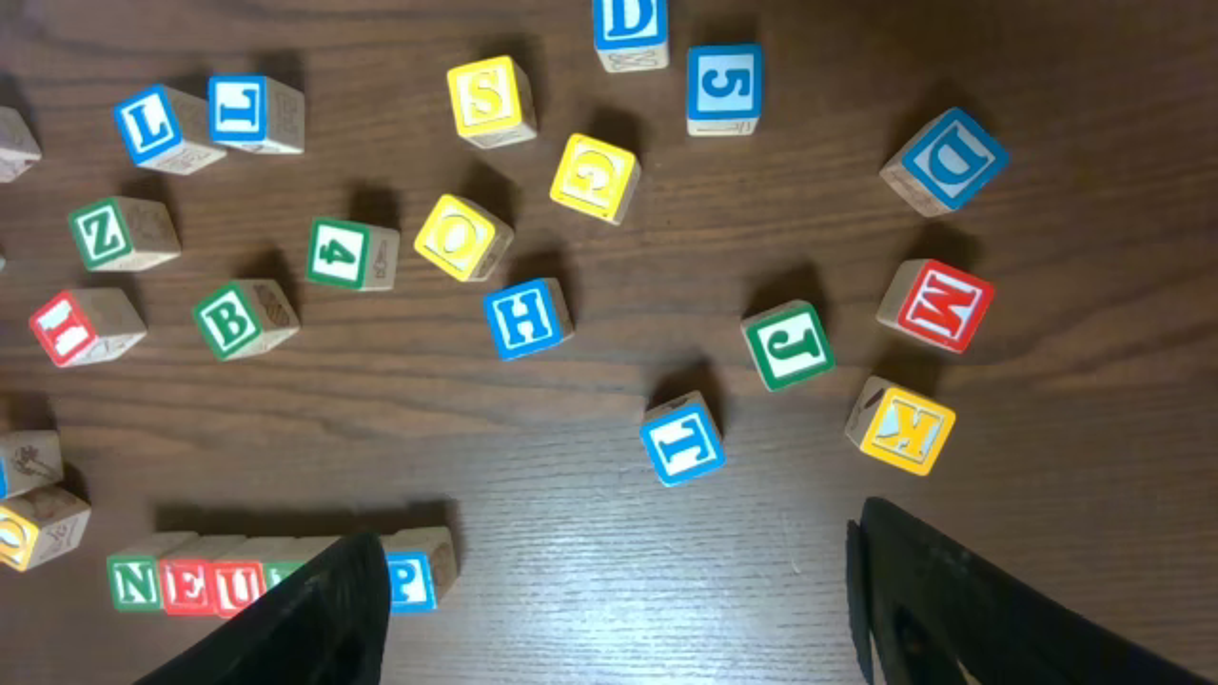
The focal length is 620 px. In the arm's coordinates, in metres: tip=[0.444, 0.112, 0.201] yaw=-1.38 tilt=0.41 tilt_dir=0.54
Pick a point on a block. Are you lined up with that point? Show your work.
Block: at (944, 164)
Going straight down, the gripper lands at: (667, 391)
Gap right in the picture ≈ 0.111 m
Gap up in the picture ≈ 0.099 m
Picture right, in the arm's axes = (cos(yaw), sin(yaw)) = (cos(-1.38), sin(-1.38)) = (0.190, -0.982)
Picture up, in the arm's axes = (-sin(yaw), cos(yaw)) = (0.982, 0.190)
Move = gap right · picture right + gap up · picture up = 0.111 · (0.190, -0.982) + 0.099 · (0.982, 0.190) = (0.118, -0.090) m
New position = tip + move = (0.444, 0.112) + (0.118, -0.090) = (0.562, 0.022) m
Distance to move = √(0.118² + (-0.090)²) = 0.148 m
Lined up (within 0.02 m)? 0.148 ≥ 0.02, so no
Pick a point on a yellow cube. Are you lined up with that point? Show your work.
Yellow cube: at (488, 84)
Going straight down, the gripper lands at: (667, 391)
Gap right in the picture ≈ -0.078 m
Gap up in the picture ≈ 0.137 m
Picture right, in the arm's axes = (cos(yaw), sin(yaw)) = (cos(-1.38), sin(-1.38)) = (0.190, -0.982)
Picture up, in the arm's axes = (-sin(yaw), cos(yaw)) = (0.982, 0.190)
Move = gap right · picture right + gap up · picture up = -0.078 · (0.190, -0.982) + 0.137 · (0.982, 0.190) = (0.120, 0.103) m
New position = tip + move = (0.444, 0.112) + (0.120, 0.103) = (0.564, 0.215) m
Distance to move = √(0.120² + 0.103²) = 0.158 m
Lined up (within 0.02 m)? 0.158 ≥ 0.02, so no
